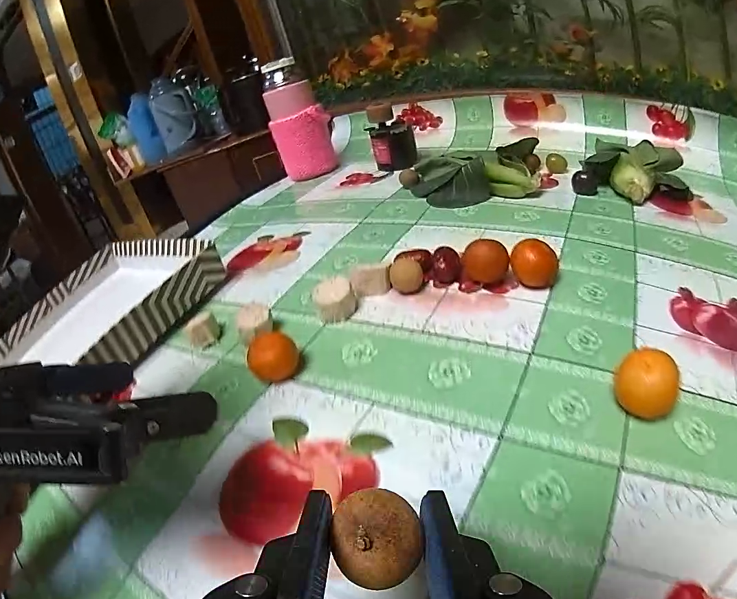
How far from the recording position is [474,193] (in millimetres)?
405

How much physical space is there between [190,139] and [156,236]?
2.464 feet

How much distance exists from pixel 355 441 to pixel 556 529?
104 mm

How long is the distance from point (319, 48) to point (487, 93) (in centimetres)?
63.5

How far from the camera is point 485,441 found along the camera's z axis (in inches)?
7.16

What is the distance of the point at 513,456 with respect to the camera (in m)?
0.171

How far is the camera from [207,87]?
161.9cm

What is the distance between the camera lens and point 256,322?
0.934 feet

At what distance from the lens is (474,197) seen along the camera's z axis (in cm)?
40.5

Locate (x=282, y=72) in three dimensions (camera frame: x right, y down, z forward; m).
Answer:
(-0.118, -0.332, 0.538)

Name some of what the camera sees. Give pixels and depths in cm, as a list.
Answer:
- small round brown rough-skinned fruit [377,538]: 9.6 cm

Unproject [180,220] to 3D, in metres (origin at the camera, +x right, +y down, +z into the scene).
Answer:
(-1.022, -0.480, 2.169)

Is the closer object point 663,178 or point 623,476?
point 623,476

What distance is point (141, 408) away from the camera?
0.144 meters

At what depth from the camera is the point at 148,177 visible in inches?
78.08

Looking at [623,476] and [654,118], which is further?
[654,118]

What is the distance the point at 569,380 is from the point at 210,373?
0.226m
